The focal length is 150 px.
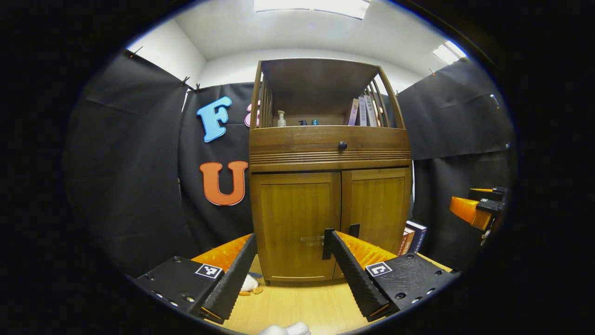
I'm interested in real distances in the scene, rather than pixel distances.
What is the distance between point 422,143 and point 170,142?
5.381 ft

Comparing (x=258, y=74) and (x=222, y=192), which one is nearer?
(x=258, y=74)

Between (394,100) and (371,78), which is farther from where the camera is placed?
(371,78)

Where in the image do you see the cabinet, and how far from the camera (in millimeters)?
[329, 154], 406 millimeters

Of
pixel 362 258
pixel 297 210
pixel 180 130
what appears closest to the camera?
pixel 362 258

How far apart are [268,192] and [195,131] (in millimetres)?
737

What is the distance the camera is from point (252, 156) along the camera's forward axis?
1.332 ft

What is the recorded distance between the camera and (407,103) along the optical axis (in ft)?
2.876

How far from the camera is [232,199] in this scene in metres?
0.773

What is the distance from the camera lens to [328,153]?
0.407 meters

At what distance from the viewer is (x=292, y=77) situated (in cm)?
58.5

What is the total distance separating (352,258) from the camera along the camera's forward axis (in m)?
0.089

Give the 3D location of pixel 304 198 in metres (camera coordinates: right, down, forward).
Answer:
(0.025, 0.094, 0.407)

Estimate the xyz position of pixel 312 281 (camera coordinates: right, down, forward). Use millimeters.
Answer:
(63, 492, 415)

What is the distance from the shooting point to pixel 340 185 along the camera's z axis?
0.405 metres

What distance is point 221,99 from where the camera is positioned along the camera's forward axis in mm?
801

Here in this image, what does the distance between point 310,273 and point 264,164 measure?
468mm

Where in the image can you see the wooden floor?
(298, 304)

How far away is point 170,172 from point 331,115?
0.976 m
